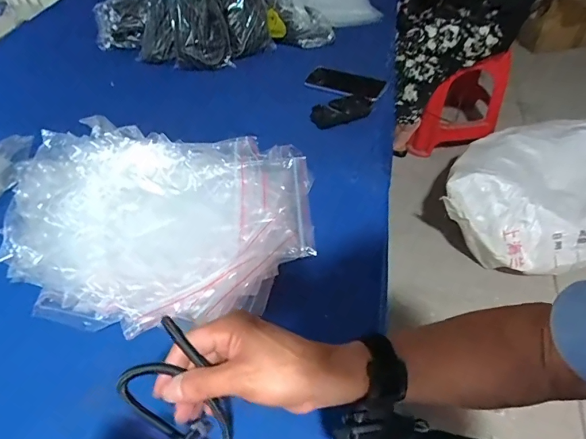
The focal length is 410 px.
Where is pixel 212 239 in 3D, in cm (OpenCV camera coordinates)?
(-10.4, 2.6, 53.0)

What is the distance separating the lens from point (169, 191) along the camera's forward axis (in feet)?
1.874

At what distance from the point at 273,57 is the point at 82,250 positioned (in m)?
0.714

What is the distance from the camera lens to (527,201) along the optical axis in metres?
1.355

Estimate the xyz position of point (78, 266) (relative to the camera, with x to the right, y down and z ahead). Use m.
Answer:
(-0.265, 0.059, 0.507)

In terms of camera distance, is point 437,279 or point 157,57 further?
point 437,279

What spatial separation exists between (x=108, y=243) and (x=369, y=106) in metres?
0.543

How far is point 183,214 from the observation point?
55.1cm

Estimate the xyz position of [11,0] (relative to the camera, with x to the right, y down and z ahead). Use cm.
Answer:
(-142.7, -111.0, 207.7)

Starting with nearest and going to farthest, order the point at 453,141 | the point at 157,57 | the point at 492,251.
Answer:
the point at 157,57, the point at 492,251, the point at 453,141

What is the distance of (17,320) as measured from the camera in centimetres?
57.8

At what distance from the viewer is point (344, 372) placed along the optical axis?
1.062ft

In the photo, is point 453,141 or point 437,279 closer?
point 437,279

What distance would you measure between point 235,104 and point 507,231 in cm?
95.6

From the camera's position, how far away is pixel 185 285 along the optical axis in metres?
0.492

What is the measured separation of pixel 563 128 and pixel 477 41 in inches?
20.14

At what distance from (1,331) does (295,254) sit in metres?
0.421

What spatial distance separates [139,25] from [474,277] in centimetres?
128.4

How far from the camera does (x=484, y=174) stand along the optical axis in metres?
1.436

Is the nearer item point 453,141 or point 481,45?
point 481,45

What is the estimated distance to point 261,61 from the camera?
101.9 centimetres

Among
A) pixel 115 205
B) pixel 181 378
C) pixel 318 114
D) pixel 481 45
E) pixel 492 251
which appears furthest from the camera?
pixel 481 45

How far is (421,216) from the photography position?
65.24 inches
